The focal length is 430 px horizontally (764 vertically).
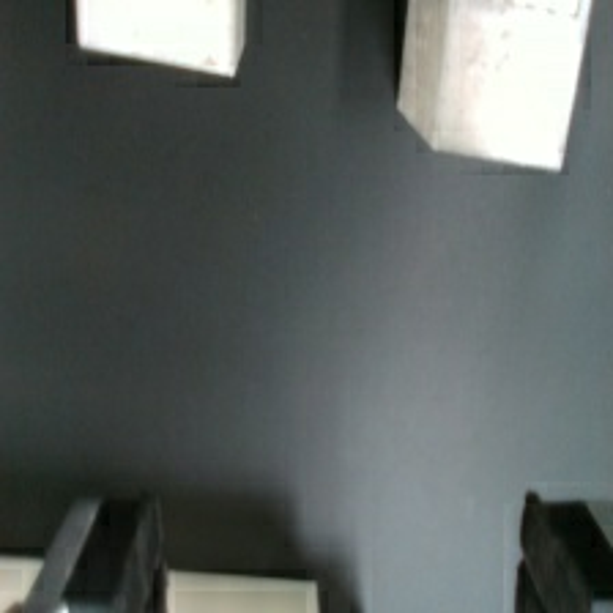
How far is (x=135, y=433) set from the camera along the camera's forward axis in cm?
14.0

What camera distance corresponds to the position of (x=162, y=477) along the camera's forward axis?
145 millimetres

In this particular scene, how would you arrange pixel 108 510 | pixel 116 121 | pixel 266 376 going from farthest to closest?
pixel 266 376 > pixel 116 121 > pixel 108 510

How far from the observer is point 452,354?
0.144 m

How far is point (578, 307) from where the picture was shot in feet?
0.473

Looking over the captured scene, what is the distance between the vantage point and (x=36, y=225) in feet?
0.404

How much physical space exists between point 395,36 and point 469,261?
4.7 cm

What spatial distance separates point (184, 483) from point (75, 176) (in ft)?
0.210

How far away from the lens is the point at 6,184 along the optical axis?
120 millimetres

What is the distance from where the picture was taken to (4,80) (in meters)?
0.114

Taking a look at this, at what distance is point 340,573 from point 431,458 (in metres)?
0.041

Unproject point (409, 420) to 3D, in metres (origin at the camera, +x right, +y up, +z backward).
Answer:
(0.034, -0.023, -0.149)

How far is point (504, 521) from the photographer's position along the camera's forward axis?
6.39 inches

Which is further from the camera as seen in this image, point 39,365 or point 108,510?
point 39,365

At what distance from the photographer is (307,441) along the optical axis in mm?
147

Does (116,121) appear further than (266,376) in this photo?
No

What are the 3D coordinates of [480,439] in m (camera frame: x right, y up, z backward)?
(0.060, -0.027, -0.153)

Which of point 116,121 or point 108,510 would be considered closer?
point 108,510

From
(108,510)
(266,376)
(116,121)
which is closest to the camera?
(108,510)

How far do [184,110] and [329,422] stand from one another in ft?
0.236

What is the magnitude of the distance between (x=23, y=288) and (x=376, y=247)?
105 millimetres

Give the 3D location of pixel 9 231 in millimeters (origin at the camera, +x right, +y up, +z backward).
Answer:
(-85, 11, -123)

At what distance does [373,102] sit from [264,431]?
0.069 m
